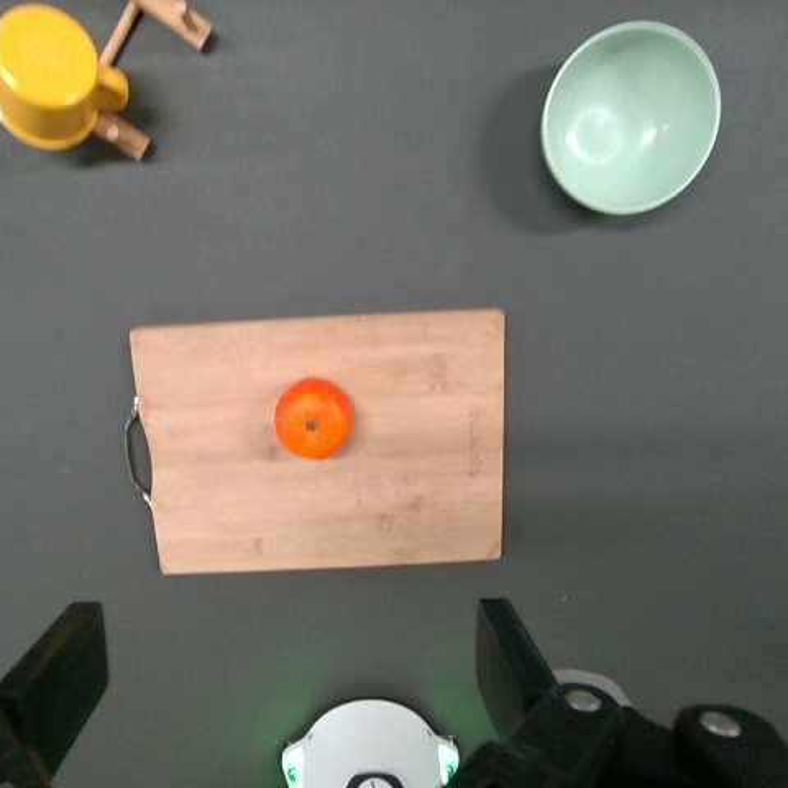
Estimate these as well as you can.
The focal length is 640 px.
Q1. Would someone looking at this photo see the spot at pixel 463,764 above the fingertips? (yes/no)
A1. no

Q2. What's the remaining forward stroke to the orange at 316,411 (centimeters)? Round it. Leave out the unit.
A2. 36

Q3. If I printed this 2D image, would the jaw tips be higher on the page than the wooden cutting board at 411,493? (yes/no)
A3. no

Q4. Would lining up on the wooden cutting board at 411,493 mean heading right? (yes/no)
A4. yes

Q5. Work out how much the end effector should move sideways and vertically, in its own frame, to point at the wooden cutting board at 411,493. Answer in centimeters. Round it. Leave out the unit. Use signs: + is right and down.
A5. (8, 6)

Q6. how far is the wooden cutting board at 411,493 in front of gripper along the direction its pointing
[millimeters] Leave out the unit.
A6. 426

